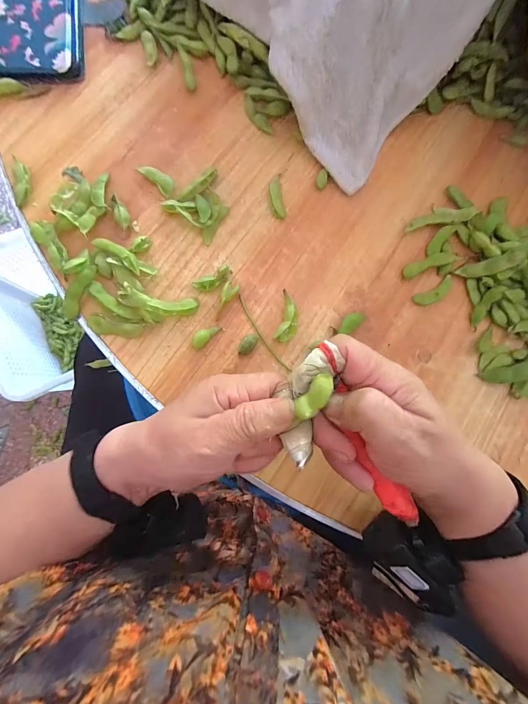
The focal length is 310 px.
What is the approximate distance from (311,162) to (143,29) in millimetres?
208

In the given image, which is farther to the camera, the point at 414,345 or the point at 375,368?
the point at 414,345

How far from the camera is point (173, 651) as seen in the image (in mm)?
160

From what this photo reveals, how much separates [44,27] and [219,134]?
0.602 feet

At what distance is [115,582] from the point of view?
19.4cm

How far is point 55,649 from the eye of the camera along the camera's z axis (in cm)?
15.2

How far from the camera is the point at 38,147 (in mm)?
278

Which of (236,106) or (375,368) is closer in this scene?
(375,368)

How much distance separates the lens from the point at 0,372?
66.0 cm

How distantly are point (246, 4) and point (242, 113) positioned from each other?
80mm

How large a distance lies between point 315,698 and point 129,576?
127mm

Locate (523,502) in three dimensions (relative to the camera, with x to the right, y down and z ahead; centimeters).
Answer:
(16.2, 9.4, 19.1)

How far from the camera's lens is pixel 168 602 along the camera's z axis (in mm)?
188

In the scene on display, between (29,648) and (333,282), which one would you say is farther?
(333,282)

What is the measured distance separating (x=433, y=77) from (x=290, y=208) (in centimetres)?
17.6

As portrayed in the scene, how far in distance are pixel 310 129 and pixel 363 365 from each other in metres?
0.241

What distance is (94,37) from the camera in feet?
0.990

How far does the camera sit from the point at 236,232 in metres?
0.285

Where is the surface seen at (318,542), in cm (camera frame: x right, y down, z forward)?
(5.0, 17.5, 28.1)

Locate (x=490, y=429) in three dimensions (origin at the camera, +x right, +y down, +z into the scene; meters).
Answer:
(0.207, 0.071, 0.279)

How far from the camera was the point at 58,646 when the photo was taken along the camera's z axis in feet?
0.505
